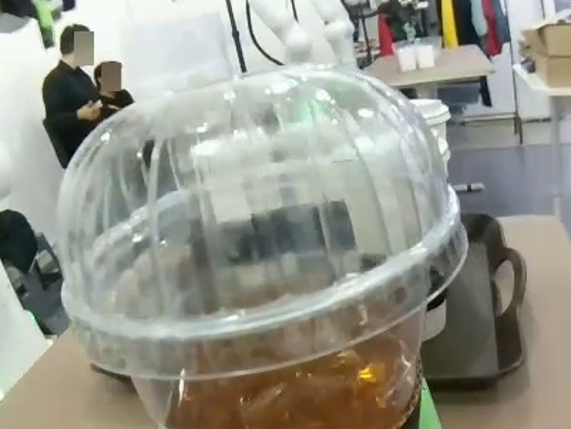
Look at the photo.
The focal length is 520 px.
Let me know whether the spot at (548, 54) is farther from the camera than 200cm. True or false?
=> False
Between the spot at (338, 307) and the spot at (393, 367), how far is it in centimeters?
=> 2.4cm
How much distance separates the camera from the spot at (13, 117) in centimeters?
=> 301.5cm
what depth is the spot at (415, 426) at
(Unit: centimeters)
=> 10.1cm
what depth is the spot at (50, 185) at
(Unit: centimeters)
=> 334.0cm
